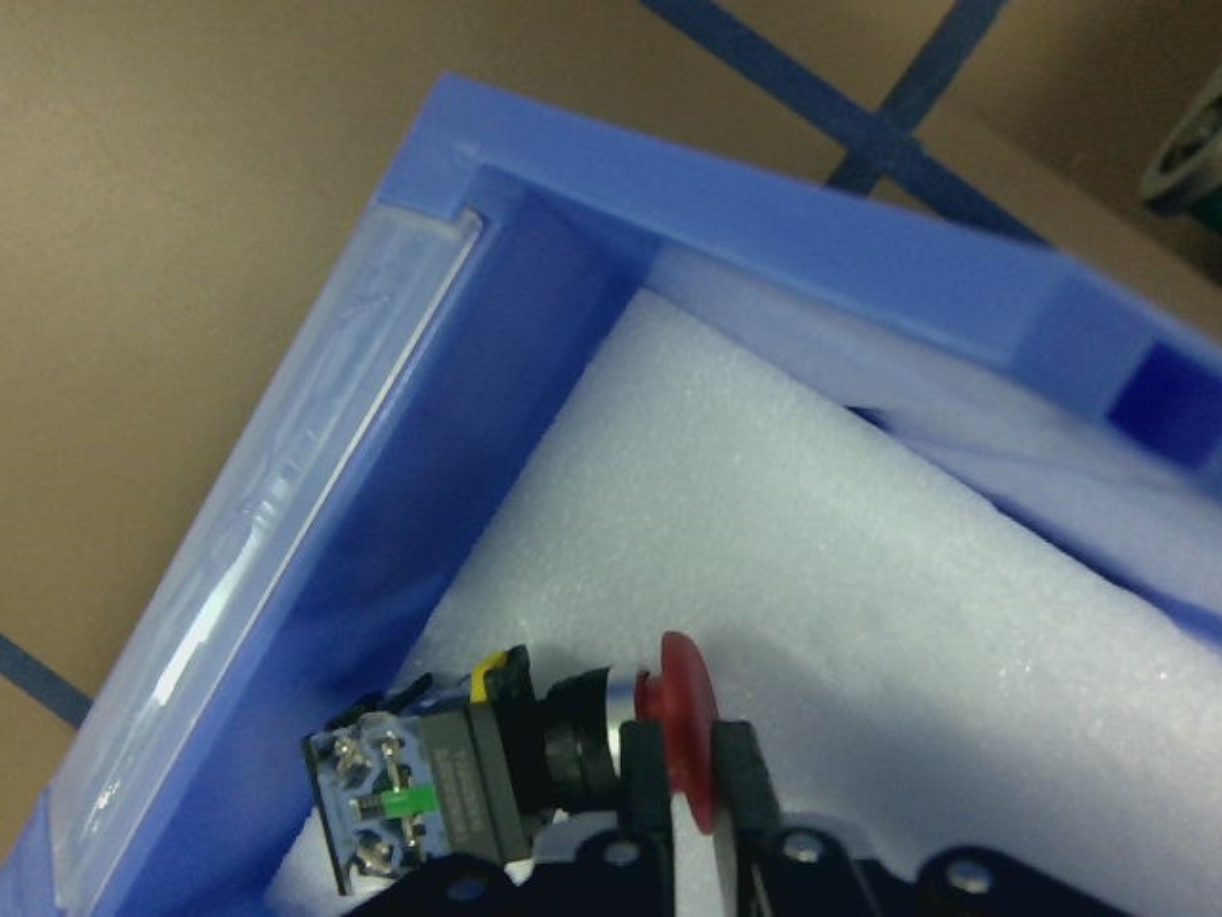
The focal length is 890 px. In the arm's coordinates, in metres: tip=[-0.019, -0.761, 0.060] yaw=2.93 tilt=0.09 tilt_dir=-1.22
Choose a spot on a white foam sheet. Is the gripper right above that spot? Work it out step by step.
White foam sheet: at (944, 682)
Where the gripper would land: (684, 779)
Offset right in the picture ≈ 0.057 m
Offset up in the picture ≈ 0.008 m
Picture right, in the arm's axes = (cos(yaw), sin(yaw)) = (cos(2.93), sin(2.93)) = (-0.978, 0.210)
Picture up, in the arm's axes = (-sin(yaw), cos(yaw)) = (-0.210, -0.978)
Move = offset right × picture right + offset up × picture up = 0.057 × (-0.978, 0.210) + 0.008 × (-0.210, -0.978) = (-0.057, 0.004) m
Target = tip + move = (-0.019, -0.761) + (-0.057, 0.004) = (-0.076, -0.757) m
Length of the move = √((-0.057)² + 0.004²) = 0.057 m
Lined up (within 0.02 m)? 0.057 ≥ 0.02, so no
